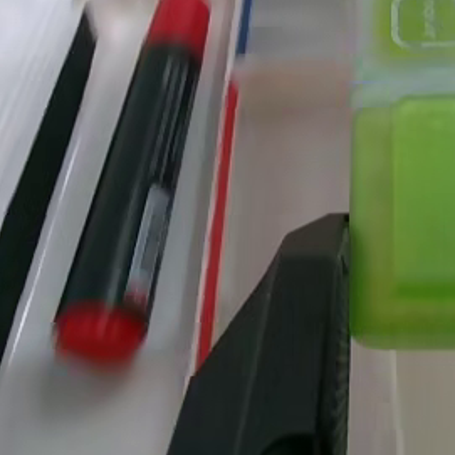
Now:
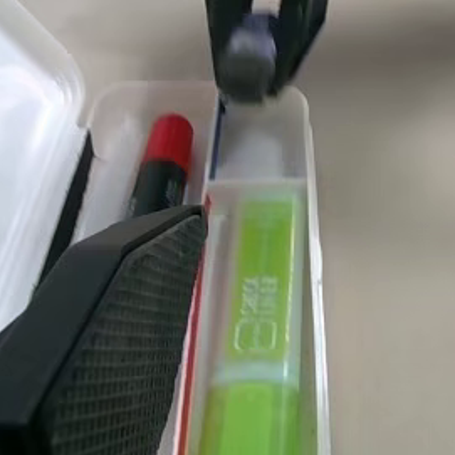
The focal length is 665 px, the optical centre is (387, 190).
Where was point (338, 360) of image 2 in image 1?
hidden
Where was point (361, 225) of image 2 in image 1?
hidden
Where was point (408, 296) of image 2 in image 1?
out of view
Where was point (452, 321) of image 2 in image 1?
out of view
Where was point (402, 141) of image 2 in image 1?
out of view
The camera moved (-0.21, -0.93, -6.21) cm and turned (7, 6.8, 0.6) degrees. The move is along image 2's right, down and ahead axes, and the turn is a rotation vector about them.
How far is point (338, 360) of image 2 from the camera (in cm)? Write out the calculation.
In image 1: hidden, so can't triangulate
Estimated depth ≈ 20.5 cm
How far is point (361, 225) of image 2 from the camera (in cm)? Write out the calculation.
In image 1: hidden, so can't triangulate
Estimated depth ≈ 24.9 cm
